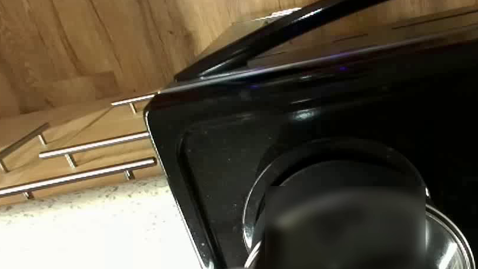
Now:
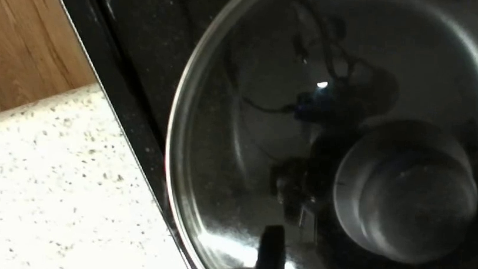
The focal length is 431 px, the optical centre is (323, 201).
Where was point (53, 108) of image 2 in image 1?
[129, 195]
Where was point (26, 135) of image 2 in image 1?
[108, 210]
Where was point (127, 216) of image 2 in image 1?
[173, 266]
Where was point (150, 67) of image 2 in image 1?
[210, 194]
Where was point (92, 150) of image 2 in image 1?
[153, 223]
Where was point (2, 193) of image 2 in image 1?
[85, 245]
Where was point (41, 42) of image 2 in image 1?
[54, 30]
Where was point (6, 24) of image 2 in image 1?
[21, 10]
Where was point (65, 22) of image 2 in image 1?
[78, 14]
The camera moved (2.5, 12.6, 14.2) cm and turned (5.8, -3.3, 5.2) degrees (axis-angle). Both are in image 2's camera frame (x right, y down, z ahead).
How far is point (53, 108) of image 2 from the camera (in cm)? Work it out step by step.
Same point in image 1: (129, 195)
Lens distortion: small
Without the rotation = (129, 195) rotated by (-5.8, 3.3, -5.2) degrees = (159, 255)
Disparity in y = 255 - 108 = 147 px
Pixels from centre = 255 - 201 = 54 px
Depth = (focal length · move down - pixels from centre · move ahead) / disparity = (431 · 12.6 - 54 · 14.2) / 147 = (5430.6 - 766.8) / 147 = 4663.8 / 147 = 31.7 cm
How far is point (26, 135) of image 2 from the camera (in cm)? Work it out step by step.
Same point in image 1: (108, 210)
Lens distortion: small
Without the rotation = (108, 210) rotated by (-5.8, 3.3, -5.2) degrees = (140, 271)
Disparity in y = 271 - 135 = 136 px
Pixels from centre = 271 - 201 = 70 px
Depth = (focal length · move down - pixels from centre · move ahead) / disparity = (431 · 12.6 - 70 · 14.2) / 136 = (5430.6 - 994) / 136 = 4436.6 / 136 = 32.6 cm
